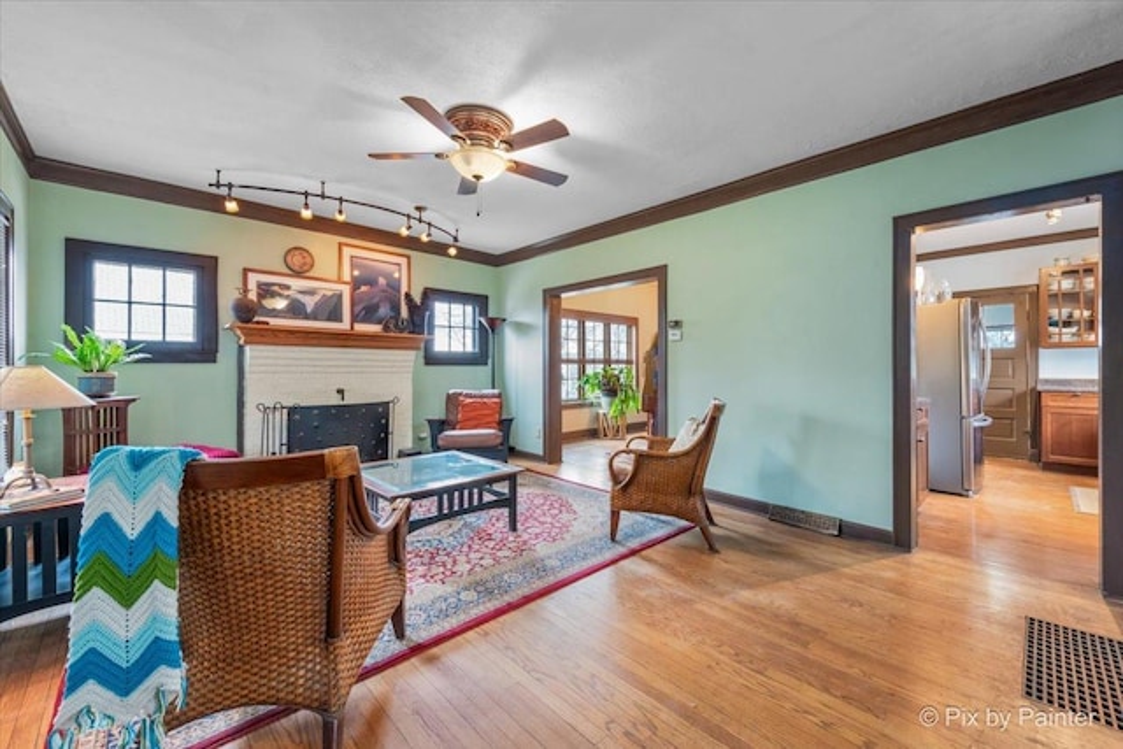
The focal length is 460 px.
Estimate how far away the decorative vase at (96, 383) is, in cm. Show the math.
Edges: (77, 385), (116, 385)
Physical size ~ 27.5 cm
Size in the image = 116 - 77 = 39 px
Distance from the camera = focal length * physical size / size in the image = 460 * 27.5 / 39 = 324.4 cm
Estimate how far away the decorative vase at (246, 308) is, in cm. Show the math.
Edges: (243, 289), (243, 323)
Physical size ~ 30.3 cm
Size in the image = 323 - 289 = 34 px
Distance from the camera = focal length * physical size / size in the image = 460 * 30.3 / 34 = 409.9 cm
